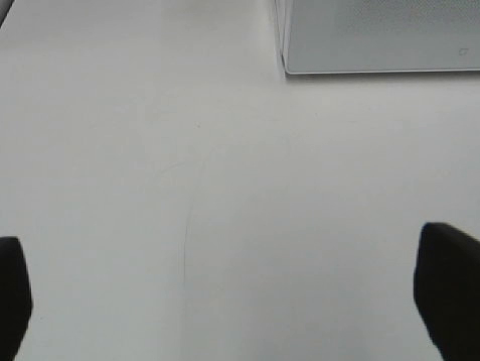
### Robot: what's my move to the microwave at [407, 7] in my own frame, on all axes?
right by 0.179 m; up by 0.035 m; forward by 0.388 m

